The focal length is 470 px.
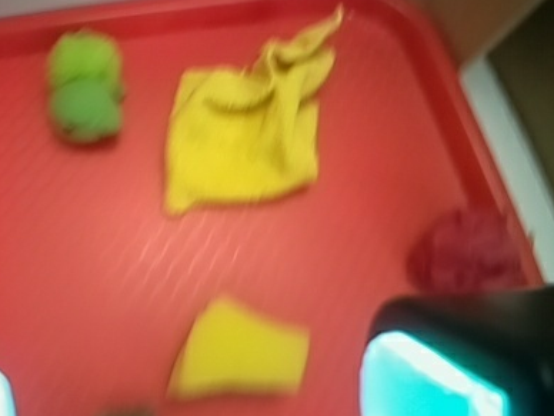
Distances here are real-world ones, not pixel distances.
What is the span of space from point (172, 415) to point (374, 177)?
172 mm

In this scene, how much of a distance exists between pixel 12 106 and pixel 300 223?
17.5 centimetres

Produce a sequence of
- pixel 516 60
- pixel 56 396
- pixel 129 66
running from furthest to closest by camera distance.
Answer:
pixel 516 60
pixel 129 66
pixel 56 396

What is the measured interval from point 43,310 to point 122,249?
0.161 feet

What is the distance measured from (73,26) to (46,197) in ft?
0.34

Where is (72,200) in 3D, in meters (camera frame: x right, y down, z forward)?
(-0.107, -0.003, 0.237)

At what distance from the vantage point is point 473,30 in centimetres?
30.4

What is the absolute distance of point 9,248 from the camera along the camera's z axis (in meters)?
0.22

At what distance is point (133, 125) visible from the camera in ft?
0.84

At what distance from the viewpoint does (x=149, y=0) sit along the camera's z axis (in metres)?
0.27

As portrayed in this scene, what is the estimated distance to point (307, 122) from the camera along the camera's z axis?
0.905 ft

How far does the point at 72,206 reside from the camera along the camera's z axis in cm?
23.6

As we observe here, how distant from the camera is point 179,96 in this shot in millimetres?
259

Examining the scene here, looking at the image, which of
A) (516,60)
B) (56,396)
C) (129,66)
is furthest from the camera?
(516,60)

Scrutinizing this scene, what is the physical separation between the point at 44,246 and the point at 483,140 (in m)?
0.26

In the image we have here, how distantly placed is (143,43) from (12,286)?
0.523 feet

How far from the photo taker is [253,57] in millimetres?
290

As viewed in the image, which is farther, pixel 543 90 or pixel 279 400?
pixel 543 90

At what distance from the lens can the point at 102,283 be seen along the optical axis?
0.758 feet

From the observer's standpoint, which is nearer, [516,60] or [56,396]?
[56,396]

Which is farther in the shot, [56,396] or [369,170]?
[369,170]

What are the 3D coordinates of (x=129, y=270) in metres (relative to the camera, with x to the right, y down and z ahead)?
(-0.075, 0.033, 0.237)

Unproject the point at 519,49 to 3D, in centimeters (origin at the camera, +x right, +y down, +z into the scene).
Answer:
(16.1, -10.4, 32.5)
